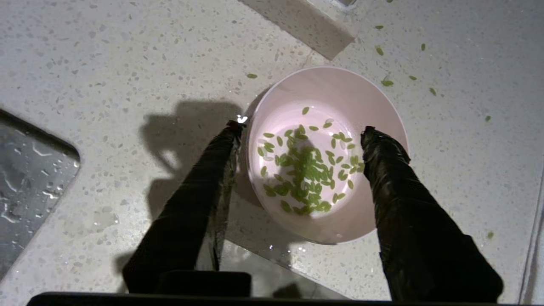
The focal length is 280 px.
distance from camera to point x=134, y=112? 203 mm
Give the pixel coordinates of the pink bowl. x=328, y=216
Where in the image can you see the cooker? This photo doesn't show any cooker.
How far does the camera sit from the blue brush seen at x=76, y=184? I can't see the blue brush here.
Give an estimate of the distance between point x=143, y=135 and point x=95, y=121. 32 mm
